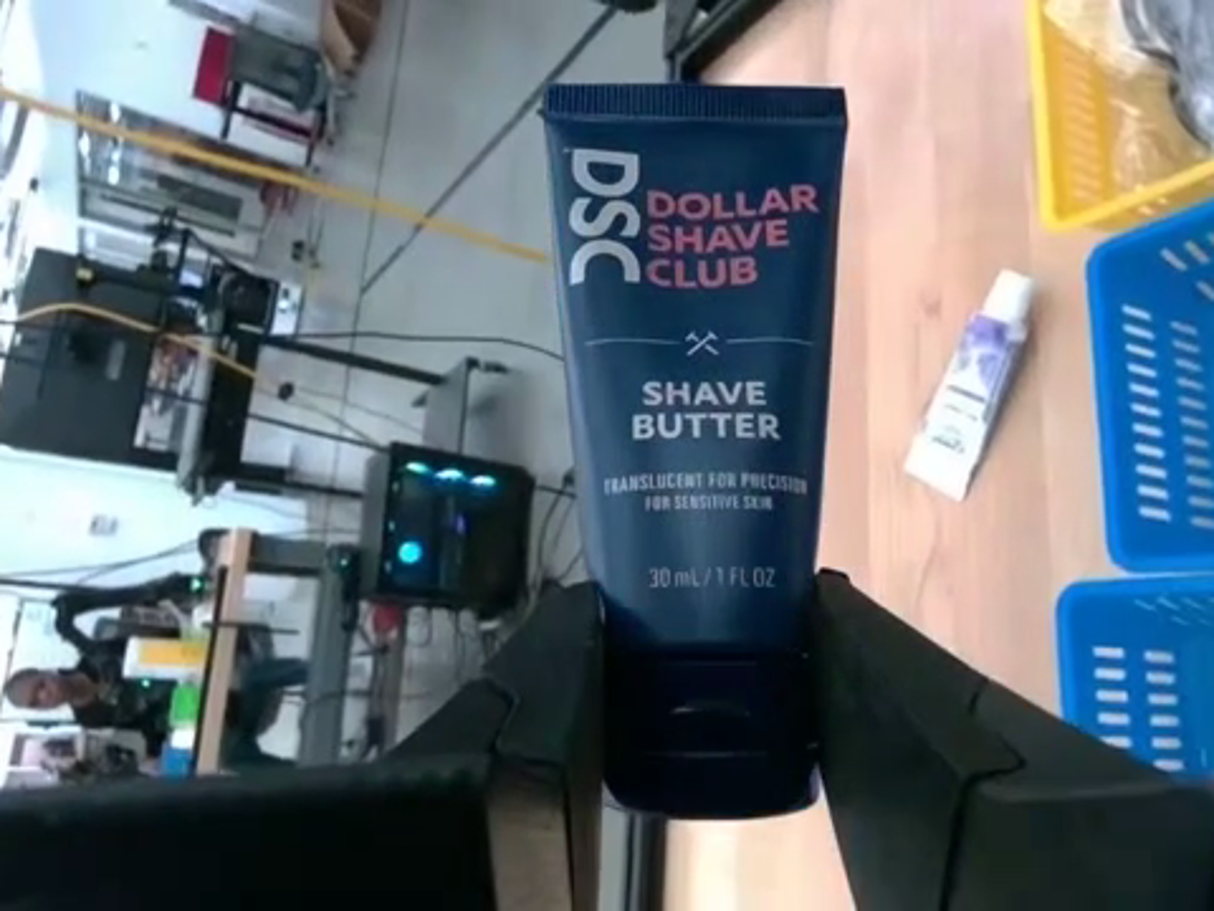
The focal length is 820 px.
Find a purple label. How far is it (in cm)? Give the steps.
Position in the image: (967, 385)
Endpoints: (931, 488), (1020, 275)
Size in pixels = √((1020 − 931)² + (488 − 275)²) = 231 px
Actual size ≈ 10.1 cm
Depth = focal length × actual size / size in pixels = 820 × 10.1 / 231 = 35.9 cm
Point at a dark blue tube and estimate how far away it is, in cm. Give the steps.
Position in the image: (694, 378)
Endpoints: (695, 84), (695, 818)
Size in pixels = 818 − 84 = 734 px
Actual size ≈ 9.8 cm
Depth = focal length × actual size / size in pixels = 820 × 9.8 / 734 = 10.9 cm
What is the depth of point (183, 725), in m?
2.395
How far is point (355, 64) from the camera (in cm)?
637.3
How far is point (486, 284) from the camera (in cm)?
349.8
